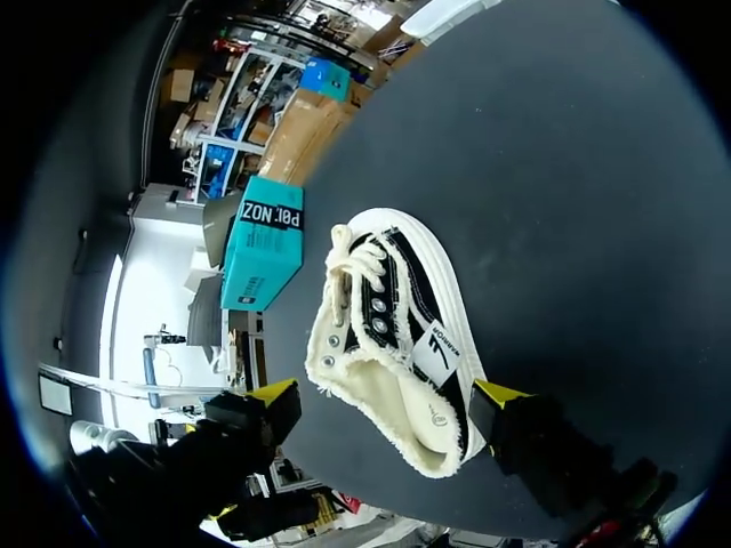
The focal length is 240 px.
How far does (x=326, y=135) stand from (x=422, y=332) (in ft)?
2.694

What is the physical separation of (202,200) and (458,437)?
386.1 cm

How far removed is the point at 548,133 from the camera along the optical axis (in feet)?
0.450

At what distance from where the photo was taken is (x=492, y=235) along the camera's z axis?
7.22 inches

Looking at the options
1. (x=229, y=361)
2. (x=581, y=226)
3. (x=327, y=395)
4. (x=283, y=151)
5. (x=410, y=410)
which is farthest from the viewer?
(x=229, y=361)

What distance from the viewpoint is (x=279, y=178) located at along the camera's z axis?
847 mm

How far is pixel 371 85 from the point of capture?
3.973ft

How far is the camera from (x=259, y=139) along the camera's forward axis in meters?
2.167

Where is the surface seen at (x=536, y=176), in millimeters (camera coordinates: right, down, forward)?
(129, -95, 152)

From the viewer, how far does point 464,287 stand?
0.661 ft

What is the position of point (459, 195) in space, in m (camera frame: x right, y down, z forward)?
(0.077, -0.092, 0.211)

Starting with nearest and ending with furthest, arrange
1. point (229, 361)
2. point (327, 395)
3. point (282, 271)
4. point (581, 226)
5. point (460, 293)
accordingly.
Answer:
point (581, 226), point (460, 293), point (327, 395), point (282, 271), point (229, 361)

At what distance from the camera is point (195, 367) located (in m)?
2.056

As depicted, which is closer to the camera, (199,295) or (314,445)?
(314,445)

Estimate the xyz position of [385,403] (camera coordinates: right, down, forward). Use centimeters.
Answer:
(0.4, 9.7, 19.0)

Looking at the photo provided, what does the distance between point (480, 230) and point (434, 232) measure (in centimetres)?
5.2

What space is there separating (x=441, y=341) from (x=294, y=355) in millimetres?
400

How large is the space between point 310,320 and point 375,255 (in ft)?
0.903

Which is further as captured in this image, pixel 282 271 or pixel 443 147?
pixel 282 271

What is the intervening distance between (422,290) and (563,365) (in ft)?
0.412

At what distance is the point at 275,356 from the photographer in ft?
1.888

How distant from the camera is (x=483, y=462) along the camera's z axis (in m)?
0.157
